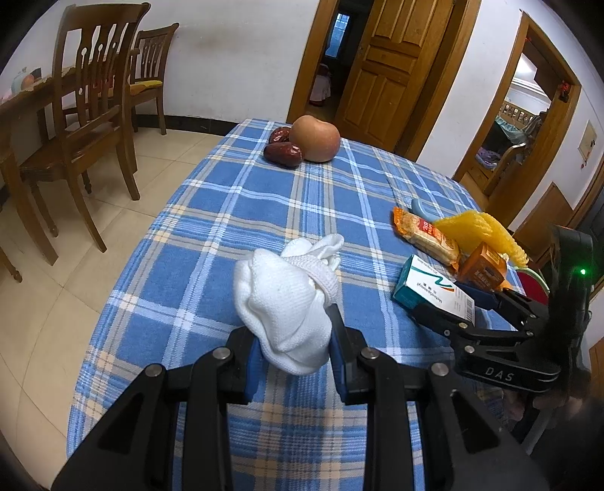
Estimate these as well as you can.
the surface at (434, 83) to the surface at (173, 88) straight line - 186.8 cm
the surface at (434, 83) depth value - 106.9 cm
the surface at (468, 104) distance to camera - 103.8 cm
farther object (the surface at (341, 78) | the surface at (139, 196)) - the surface at (341, 78)
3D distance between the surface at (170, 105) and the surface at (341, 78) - 295.8 cm
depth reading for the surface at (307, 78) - 118.0 cm
